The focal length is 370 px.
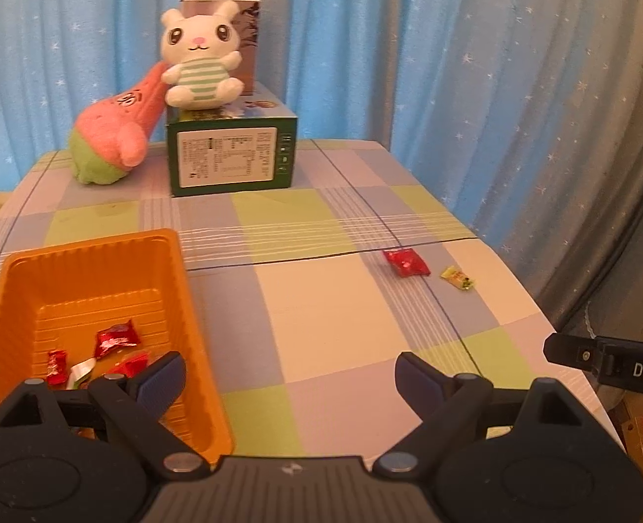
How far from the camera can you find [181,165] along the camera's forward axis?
519 mm

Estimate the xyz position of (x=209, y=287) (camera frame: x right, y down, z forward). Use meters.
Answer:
(-0.132, 0.031, 0.419)

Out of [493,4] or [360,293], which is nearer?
[360,293]

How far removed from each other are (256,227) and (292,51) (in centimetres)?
47.4

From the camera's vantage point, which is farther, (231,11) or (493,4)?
(493,4)

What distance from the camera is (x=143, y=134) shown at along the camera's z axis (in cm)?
51.8

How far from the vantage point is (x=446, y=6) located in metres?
0.69

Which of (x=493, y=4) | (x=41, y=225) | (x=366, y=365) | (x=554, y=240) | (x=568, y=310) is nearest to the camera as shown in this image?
(x=366, y=365)

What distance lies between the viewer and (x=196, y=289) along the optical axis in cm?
41.4

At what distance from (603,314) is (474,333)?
3.381ft

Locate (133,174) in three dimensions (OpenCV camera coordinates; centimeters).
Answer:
(-33.3, -15.7, 58.5)

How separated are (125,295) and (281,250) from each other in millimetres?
210

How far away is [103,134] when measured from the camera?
19.45 inches

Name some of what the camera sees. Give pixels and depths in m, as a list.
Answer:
- tray (5,295): 0.271 m
- small candy (457,278): 0.494 m
- bench (325,310): 0.424 m
- bigger packet (405,262): 0.467 m
- bunny toy (199,66): 0.469 m
- box (232,162): 0.549 m

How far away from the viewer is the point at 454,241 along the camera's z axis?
57.6 cm

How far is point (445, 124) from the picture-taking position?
2.935ft

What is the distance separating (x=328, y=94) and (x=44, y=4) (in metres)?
0.81

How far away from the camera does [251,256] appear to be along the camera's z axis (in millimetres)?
471
